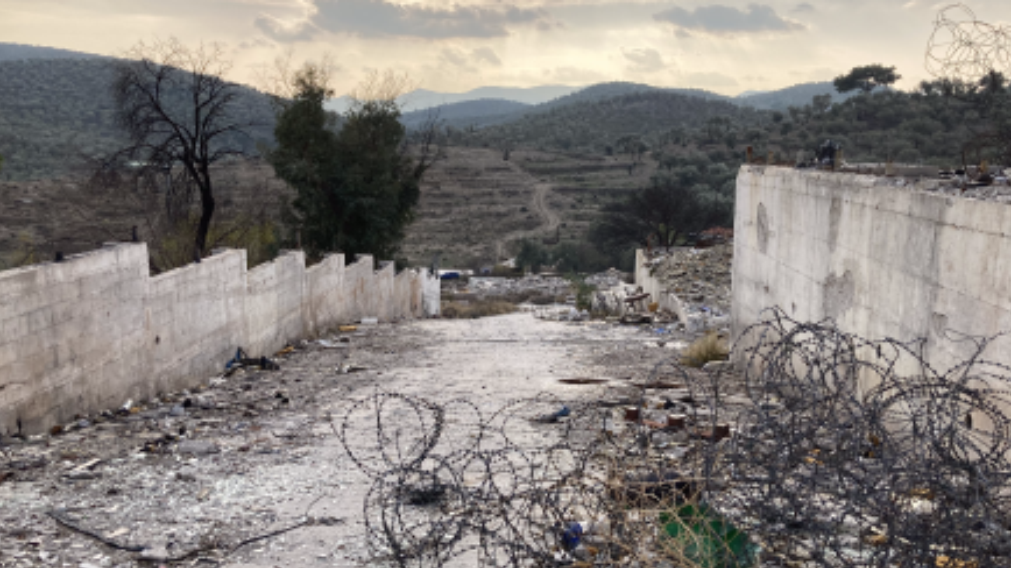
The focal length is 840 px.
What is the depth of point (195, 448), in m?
7.791
